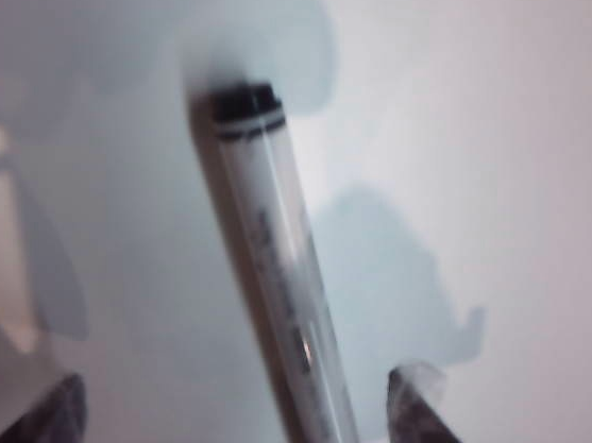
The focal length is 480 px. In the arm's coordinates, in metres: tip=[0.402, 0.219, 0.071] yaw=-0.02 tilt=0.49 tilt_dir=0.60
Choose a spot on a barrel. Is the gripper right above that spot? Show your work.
Barrel: pixel (276, 263)
Spot straight below the gripper: (203, 305)
Gap right in the image: about 0.016 m
Gap up in the image: about 0.013 m
Image right, in the arm's axes = (cos(yaw), sin(yaw)) = (cos(-0.02), sin(-0.02)) = (1.000, -0.020)
Image up, in the arm's axes = (-sin(yaw), cos(yaw)) = (0.020, 1.000)
Move = gap right * image right + gap up * image up = 0.016 * (1.000, -0.020) + 0.013 * (0.020, 1.000) = (0.016, 0.013) m
Goal = tip + move = (0.402, 0.219) + (0.016, 0.013) = (0.418, 0.232) m
Length of the move = sqrt(0.016^2 + 0.013^2) = 0.021 m
Lined up (within 0.02 m)? 0.021 >= 0.02, so no
